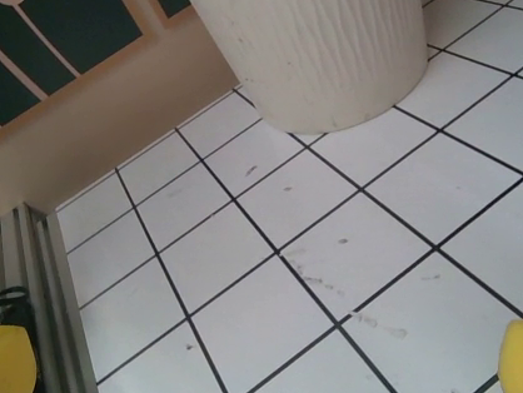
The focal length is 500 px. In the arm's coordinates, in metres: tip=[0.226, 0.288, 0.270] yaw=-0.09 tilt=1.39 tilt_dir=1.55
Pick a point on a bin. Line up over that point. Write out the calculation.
Bin: at (299, 1)
Going straight down, the gripper lands: below the image
Offset right in the image ≈ 0.011 m
Offset up in the image ≈ 0.384 m
Image right, in the arm's axes = (cos(yaw), sin(yaw)) = (cos(-0.09), sin(-0.09)) = (0.996, -0.090)
Image up, in the arm's axes = (-sin(yaw), cos(yaw)) = (0.090, 0.996)
Move = offset right × image right + offset up × image up = 0.011 × (0.996, -0.090) + 0.384 × (0.090, 0.996) = (0.046, 0.381) m
Goal = tip + move = (0.226, 0.288) + (0.046, 0.381) = (0.272, 0.669) m
Distance to move = √(0.046² + 0.381²) = 0.384 m
Lined up already (within 0.02 m)? 0.384 ≥ 0.02, so no
